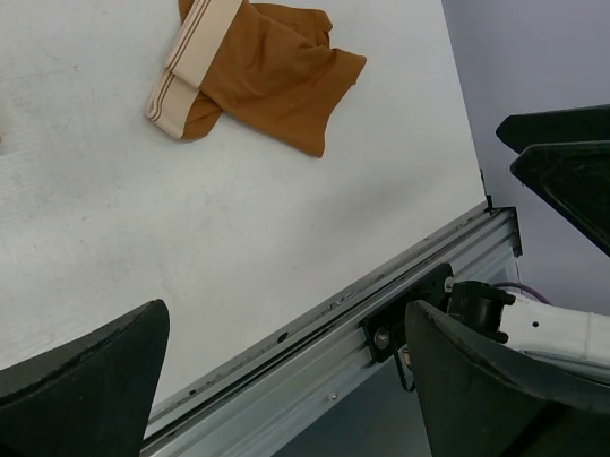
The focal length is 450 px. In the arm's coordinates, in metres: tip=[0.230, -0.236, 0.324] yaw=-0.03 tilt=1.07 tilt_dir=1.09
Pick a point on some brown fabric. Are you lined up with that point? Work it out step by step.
Brown fabric: at (281, 83)
Going straight down, the gripper lands at: (90, 281)
Offset right in the image ≈ 0.185 m
Offset up in the image ≈ 0.218 m
Image right, in the arm's axes = (cos(yaw), sin(yaw)) = (cos(-0.03), sin(-0.03)) = (1.000, -0.030)
Image up, in the arm's axes = (-sin(yaw), cos(yaw)) = (0.030, 1.000)
Move = offset right × image right + offset up × image up = 0.185 × (1.000, -0.030) + 0.218 × (0.030, 1.000) = (0.192, 0.212) m
New position = tip + move = (0.230, -0.236) + (0.192, 0.212) = (0.422, -0.024) m
Length of the move = √(0.192² + 0.212²) = 0.286 m
Lined up (within 0.02 m)? 0.286 ≥ 0.02, so no
